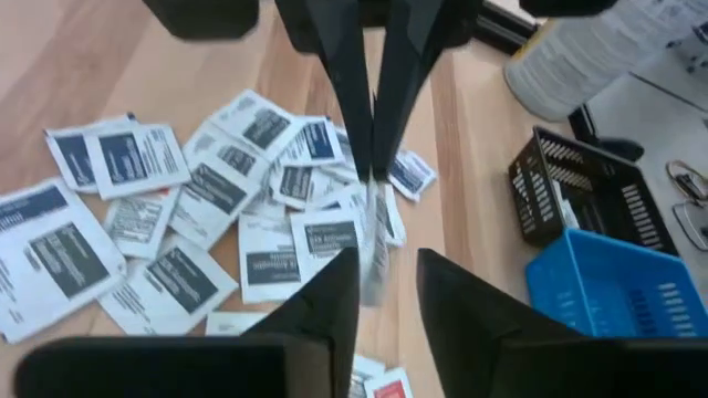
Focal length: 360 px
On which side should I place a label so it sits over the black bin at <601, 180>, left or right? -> right
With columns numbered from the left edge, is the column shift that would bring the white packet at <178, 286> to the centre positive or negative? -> positive
